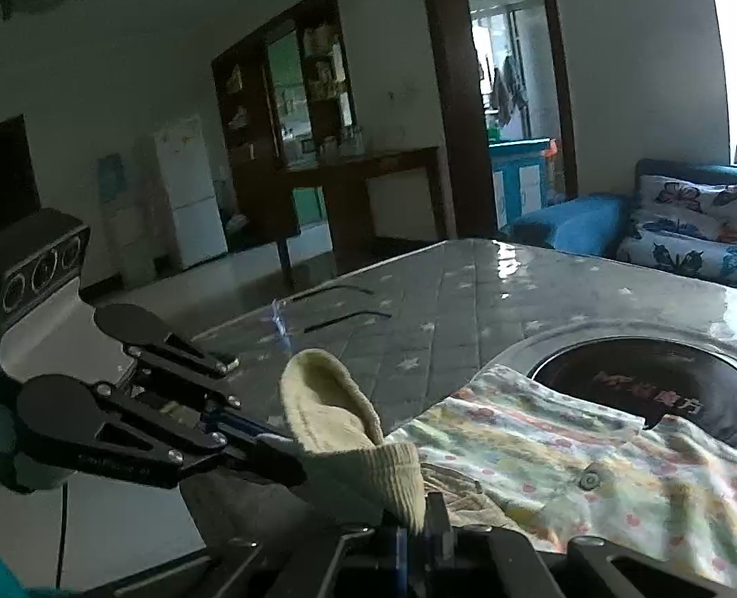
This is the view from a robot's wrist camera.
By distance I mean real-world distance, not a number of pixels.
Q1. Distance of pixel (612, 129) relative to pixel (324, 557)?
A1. 2.39 m

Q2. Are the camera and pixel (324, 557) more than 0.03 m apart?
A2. Yes.

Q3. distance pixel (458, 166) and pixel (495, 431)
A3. ~2.72 m

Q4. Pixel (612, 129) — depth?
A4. Roughly 2.03 m.

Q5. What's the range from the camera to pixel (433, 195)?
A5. Pixel (433, 195) sits about 3.07 m away.

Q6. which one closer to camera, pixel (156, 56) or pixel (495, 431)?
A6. Looks like pixel (495, 431).

